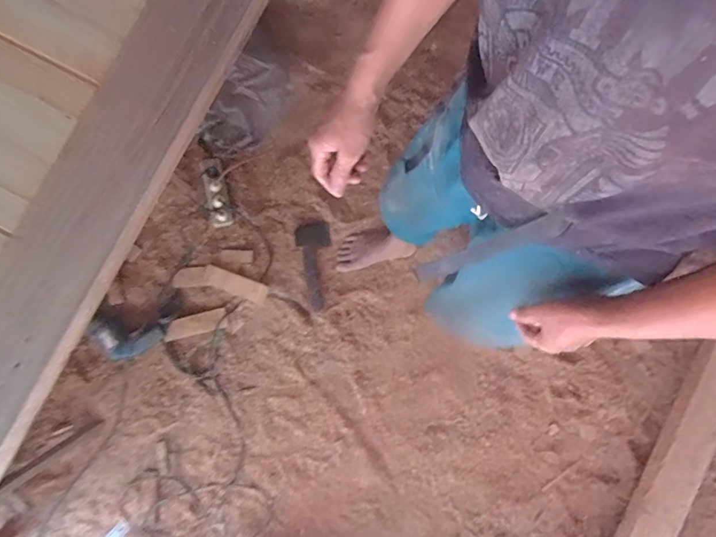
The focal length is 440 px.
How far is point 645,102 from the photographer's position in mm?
233

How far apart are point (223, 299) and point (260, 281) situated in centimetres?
11.8

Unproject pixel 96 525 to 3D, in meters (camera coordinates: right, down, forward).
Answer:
(-0.695, 0.682, 1.119)

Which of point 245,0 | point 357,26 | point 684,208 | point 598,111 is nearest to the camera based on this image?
point 598,111

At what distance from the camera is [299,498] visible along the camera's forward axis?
118.9 centimetres

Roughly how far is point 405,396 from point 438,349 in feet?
0.538

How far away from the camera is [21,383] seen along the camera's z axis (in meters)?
0.449

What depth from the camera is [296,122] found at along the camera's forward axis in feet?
4.368

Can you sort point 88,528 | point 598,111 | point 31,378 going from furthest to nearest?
1. point 88,528
2. point 31,378
3. point 598,111

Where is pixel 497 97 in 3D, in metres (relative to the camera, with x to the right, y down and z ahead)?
(0.101, -0.125, 0.325)

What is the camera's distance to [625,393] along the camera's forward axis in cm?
129.7

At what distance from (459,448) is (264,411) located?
567 millimetres

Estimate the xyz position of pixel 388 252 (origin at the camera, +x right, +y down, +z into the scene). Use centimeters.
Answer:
(8.4, -4.5, 127.1)

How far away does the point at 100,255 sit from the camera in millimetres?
473

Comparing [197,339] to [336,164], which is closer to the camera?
[336,164]

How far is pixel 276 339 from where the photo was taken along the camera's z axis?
4.148 feet

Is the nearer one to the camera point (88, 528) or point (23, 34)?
point (23, 34)

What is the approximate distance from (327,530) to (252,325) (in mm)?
593

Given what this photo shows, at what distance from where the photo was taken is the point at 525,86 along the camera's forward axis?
11.41 inches

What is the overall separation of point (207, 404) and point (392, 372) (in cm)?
53.6

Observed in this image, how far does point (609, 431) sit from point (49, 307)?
1388mm

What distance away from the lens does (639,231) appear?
38.5 centimetres

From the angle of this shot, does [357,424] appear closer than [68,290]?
No
